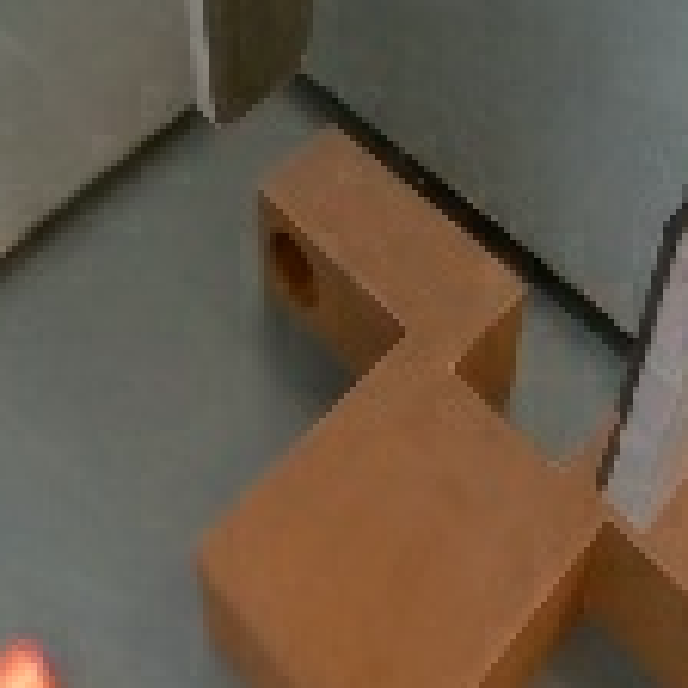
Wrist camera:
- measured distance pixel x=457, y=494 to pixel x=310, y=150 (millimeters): 98
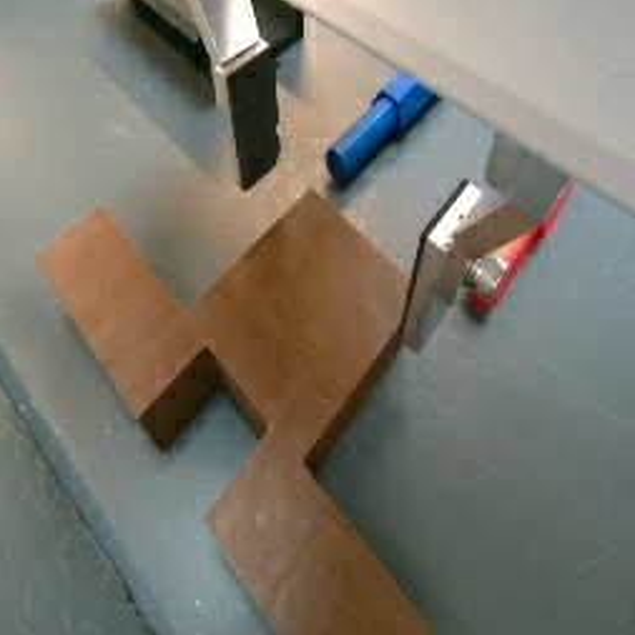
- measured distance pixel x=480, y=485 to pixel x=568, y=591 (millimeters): 38
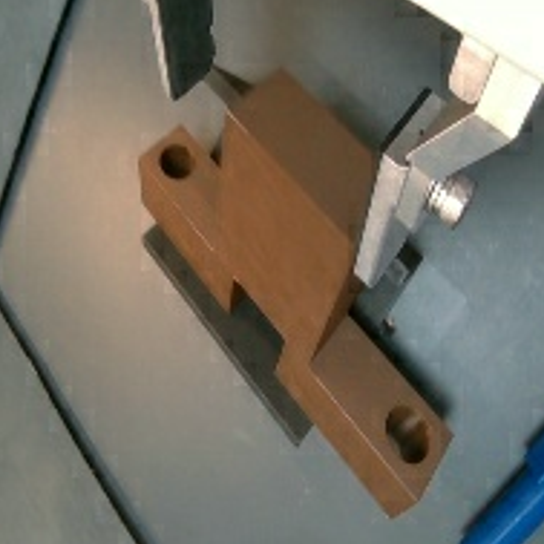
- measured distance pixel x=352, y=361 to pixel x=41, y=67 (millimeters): 271
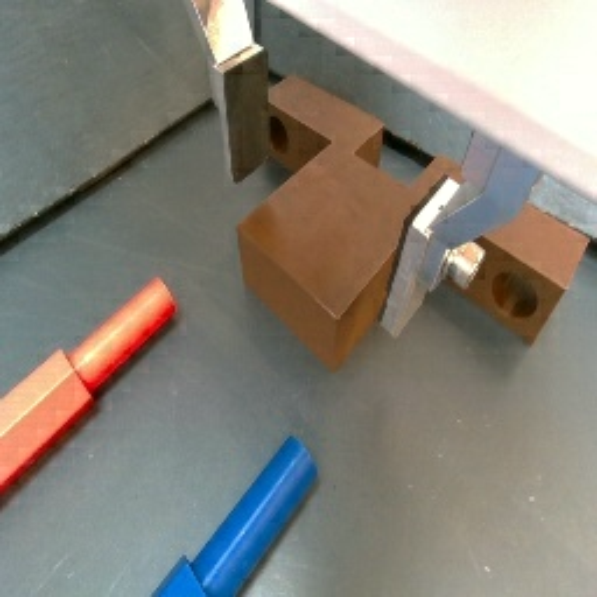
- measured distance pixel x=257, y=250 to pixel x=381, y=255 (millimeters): 53
